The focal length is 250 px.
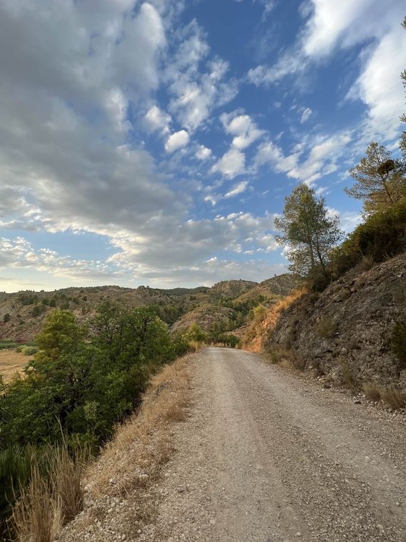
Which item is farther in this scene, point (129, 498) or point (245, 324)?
point (245, 324)

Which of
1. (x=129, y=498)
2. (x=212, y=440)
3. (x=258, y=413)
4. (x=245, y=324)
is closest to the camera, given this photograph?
(x=129, y=498)

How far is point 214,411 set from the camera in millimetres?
7133

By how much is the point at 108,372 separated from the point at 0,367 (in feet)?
176

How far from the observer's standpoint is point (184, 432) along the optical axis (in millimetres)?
5713

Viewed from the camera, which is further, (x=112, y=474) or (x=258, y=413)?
(x=258, y=413)

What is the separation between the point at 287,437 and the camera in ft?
17.1

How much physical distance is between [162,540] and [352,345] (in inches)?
365

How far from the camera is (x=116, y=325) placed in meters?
14.9

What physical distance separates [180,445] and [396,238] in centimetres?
1488

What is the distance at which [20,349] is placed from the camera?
67316 mm

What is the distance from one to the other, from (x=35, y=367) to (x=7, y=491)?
25.1 ft

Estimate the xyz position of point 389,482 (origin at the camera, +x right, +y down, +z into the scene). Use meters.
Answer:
(2.69, 3.08, 3.59)

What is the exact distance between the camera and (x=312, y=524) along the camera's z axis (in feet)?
9.31

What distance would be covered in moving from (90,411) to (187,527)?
7158 mm

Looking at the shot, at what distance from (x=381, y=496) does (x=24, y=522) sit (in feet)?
15.0

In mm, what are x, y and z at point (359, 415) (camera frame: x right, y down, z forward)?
(3893, 3618, 6221)

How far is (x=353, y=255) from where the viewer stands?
16.4 m

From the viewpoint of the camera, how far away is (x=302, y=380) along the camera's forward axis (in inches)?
409

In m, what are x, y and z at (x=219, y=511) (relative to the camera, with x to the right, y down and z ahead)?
(0.21, 3.11, 3.10)

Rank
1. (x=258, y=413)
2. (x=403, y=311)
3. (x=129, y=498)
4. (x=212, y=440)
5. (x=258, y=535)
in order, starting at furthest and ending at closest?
(x=403, y=311)
(x=258, y=413)
(x=212, y=440)
(x=129, y=498)
(x=258, y=535)

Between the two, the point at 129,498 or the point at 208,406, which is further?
the point at 208,406

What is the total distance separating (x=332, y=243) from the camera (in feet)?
62.3
